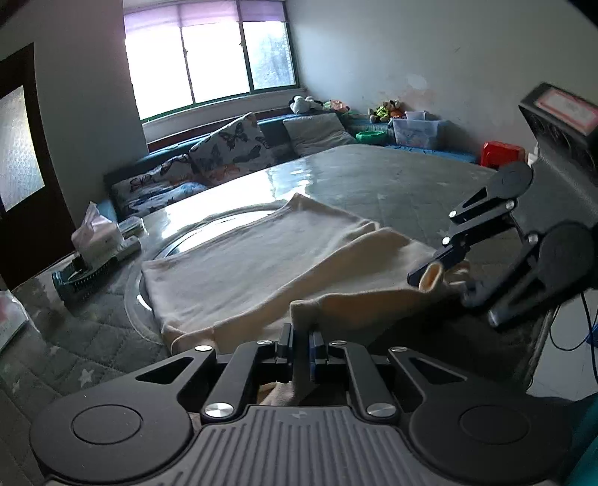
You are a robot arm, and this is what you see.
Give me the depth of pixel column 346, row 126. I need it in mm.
Its depth is about 2581 millimetres.
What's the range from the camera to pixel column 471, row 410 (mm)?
Roughly 53 millimetres.
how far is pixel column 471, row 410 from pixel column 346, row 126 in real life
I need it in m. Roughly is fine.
They're about 2.94 metres apart.
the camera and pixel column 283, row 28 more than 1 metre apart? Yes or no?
yes
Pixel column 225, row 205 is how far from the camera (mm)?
Estimated at 531 millimetres.
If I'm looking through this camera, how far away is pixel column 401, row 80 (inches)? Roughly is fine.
Maybe 80 inches.
